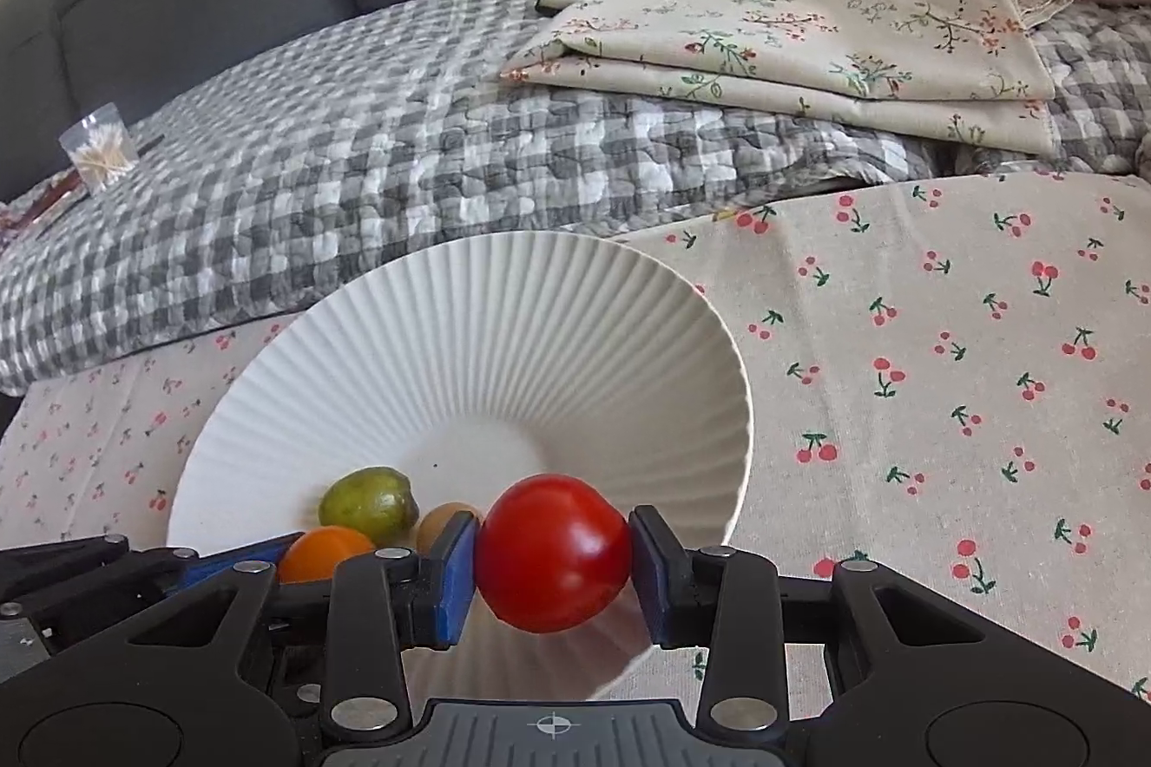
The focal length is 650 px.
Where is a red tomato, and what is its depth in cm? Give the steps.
Pixel: (552, 558)
Edges: (493, 611), (605, 500)
Size in the image = √((605 − 493)² + (611 − 500)²) = 158 px
True size ≈ 3.2 cm
Distance from the camera = focal length × true size / size in the image = 650 × 3.2 / 158 = 13.2 cm
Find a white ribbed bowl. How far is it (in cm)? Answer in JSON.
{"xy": [470, 366], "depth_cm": 26.0}
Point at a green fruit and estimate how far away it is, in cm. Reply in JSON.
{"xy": [373, 499], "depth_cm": 21.1}
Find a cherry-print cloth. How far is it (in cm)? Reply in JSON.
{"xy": [1000, 377], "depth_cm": 19.4}
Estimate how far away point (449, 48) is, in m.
0.459
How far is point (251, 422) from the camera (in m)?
0.249
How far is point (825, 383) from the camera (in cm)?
22.3
